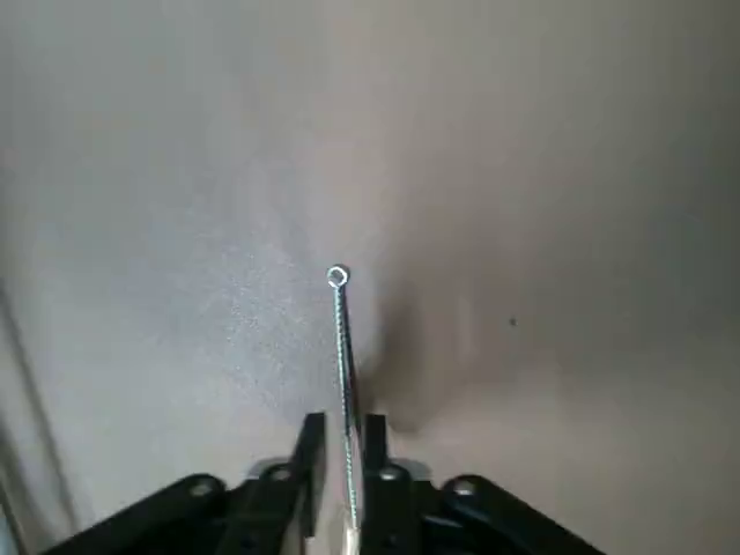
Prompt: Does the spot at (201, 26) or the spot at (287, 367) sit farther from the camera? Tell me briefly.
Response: The spot at (287, 367), by depth.

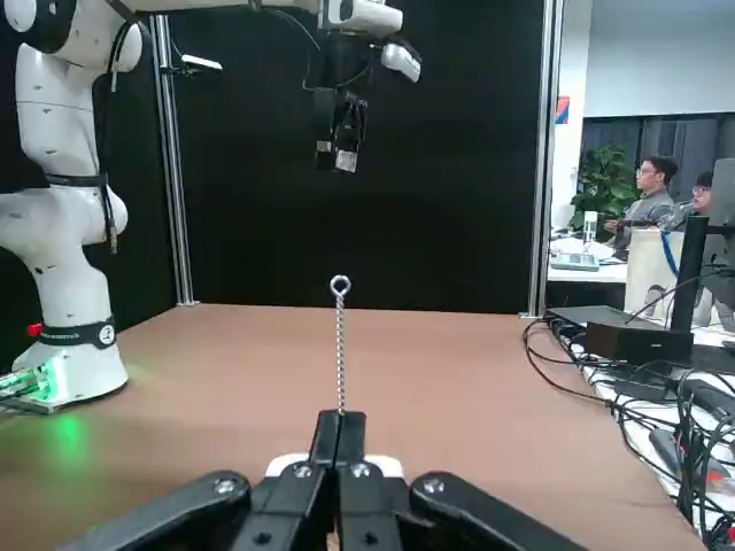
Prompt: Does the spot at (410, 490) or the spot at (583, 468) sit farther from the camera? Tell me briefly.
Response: The spot at (583, 468), by depth.

